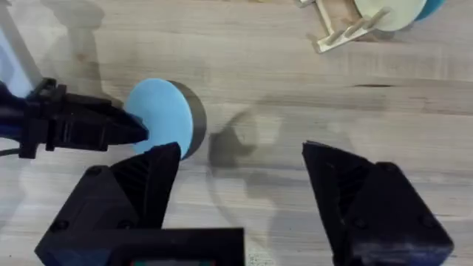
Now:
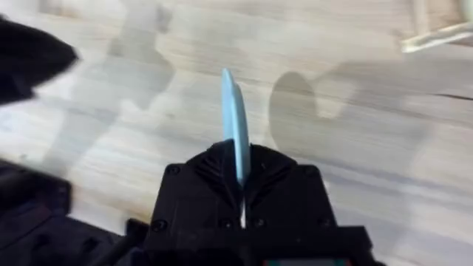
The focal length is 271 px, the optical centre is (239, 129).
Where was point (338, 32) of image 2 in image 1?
[261, 41]
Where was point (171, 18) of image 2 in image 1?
[92, 45]
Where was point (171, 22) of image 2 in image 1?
[92, 49]
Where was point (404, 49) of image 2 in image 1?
[319, 50]
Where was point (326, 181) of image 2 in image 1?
[277, 186]
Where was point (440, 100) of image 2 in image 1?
[359, 90]
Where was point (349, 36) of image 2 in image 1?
[271, 44]
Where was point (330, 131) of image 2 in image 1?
[272, 134]
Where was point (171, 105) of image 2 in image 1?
hidden
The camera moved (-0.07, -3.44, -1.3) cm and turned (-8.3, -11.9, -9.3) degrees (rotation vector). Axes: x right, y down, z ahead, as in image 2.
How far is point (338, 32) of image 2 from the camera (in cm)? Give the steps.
Match in image 1: (261, 41)
Lens distortion: small
With the camera's turn undone = (261, 41) rotated by (8.3, 11.9, 9.3) degrees = (342, 0)
Parallax in y = 0 - 32 = -32 px
Pixels from centre = 0 - 129 = -129 px
Depth = (focal length * move down - pixels from centre * move ahead) / parallax = (271 * (-3.44) - (-129) * (-1.3)) / (-32) = (-932.24 - 167.7) / (-32) = -1099.94 / (-32) = 34.4 cm
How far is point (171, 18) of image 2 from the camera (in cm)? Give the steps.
Match in image 1: (92, 45)
Lens distortion: small
With the camera's turn undone = (92, 45) rotated by (8.3, 11.9, 9.3) degrees = (169, -10)
Parallax in y = -10 - 18 = -28 px
Pixels from centre = -10 - 129 = -139 px
Depth = (focal length * move down - pixels from centre * move ahead) / parallax = (271 * (-3.44) - (-139) * (-1.3)) / (-28) = (-932.24 - 180.7) / (-28) = -1112.94 / (-28) = 39.7 cm
